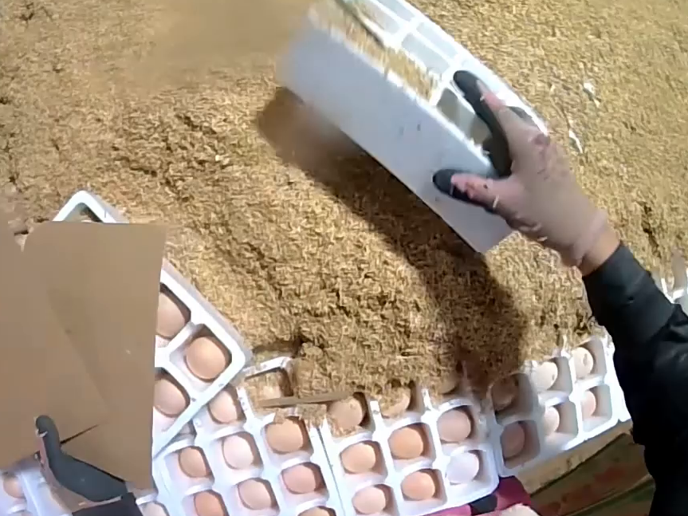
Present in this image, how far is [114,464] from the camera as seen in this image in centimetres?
39.0

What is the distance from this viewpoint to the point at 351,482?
0.520m

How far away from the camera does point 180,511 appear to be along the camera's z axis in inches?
19.37

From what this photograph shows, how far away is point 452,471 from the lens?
536 mm

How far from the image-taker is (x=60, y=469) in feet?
1.231

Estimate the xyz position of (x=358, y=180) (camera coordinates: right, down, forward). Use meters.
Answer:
(0.016, -0.078, 0.494)

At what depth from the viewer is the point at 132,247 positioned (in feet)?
1.230

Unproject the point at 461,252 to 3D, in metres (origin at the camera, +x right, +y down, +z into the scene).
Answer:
(0.122, -0.007, 0.498)

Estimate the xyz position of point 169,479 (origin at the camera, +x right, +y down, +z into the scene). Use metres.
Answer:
(-0.190, 0.255, 0.491)

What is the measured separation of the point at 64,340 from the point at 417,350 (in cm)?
34.3

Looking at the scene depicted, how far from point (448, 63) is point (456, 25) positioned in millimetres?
173

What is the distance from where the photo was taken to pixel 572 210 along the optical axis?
0.334 m

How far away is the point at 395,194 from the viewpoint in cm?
50.1

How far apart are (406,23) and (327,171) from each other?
17.4cm

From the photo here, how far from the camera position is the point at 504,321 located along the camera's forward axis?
0.495m
